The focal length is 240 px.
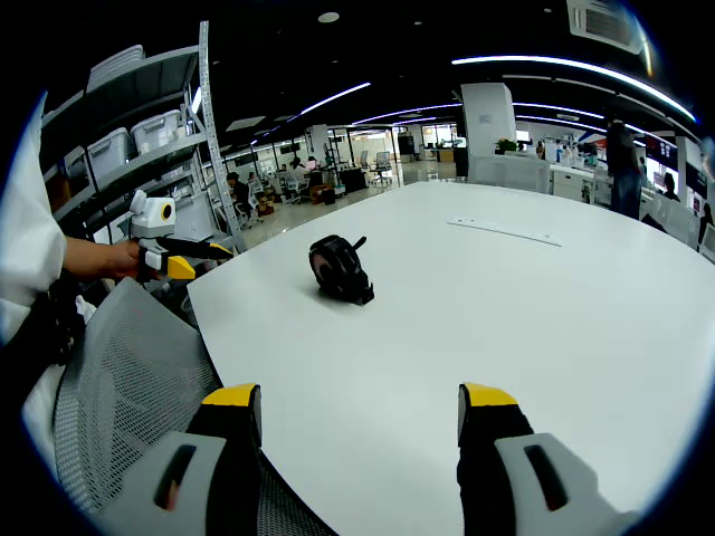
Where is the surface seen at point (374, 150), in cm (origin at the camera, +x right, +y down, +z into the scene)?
(32.3, -306.1, 519.0)

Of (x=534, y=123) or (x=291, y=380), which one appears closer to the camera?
(x=291, y=380)

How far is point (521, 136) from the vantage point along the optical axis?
440.9cm

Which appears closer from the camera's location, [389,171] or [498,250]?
[498,250]

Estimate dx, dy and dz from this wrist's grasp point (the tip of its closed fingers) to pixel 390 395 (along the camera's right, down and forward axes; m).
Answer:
(0.023, 0.049, 0.072)

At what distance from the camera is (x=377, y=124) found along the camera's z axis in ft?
16.281

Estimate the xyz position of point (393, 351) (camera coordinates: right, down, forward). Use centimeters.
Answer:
(3.5, 8.2, 24.6)

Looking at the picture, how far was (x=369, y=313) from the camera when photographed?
311 millimetres

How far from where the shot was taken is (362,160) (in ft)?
16.840

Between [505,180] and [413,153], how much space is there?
486.5cm

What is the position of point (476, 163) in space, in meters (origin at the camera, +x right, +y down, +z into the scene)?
(0.586, -0.573, 1.008)

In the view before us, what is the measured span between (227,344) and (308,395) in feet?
0.548

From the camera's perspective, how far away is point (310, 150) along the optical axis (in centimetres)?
494.5

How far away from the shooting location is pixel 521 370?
0.183 metres

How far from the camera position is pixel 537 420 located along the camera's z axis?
0.132 metres

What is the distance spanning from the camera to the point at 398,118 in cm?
485.9

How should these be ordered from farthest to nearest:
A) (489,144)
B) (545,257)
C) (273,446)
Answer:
(489,144)
(545,257)
(273,446)

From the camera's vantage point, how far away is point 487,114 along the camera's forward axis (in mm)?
3640

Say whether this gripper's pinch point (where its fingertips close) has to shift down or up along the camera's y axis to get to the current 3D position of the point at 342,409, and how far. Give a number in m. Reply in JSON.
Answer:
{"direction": "down", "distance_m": 0.061}

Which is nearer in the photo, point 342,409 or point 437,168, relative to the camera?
point 342,409

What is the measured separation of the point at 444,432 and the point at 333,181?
504.0 cm

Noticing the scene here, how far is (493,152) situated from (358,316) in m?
5.383

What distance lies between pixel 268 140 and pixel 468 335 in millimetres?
6202

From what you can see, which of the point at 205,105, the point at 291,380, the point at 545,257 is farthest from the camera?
the point at 205,105

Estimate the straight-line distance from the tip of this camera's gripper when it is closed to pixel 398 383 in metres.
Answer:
0.098

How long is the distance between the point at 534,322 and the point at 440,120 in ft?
20.052

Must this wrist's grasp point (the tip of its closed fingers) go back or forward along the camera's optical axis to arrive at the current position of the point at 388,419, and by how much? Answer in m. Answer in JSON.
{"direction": "forward", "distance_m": 0.051}
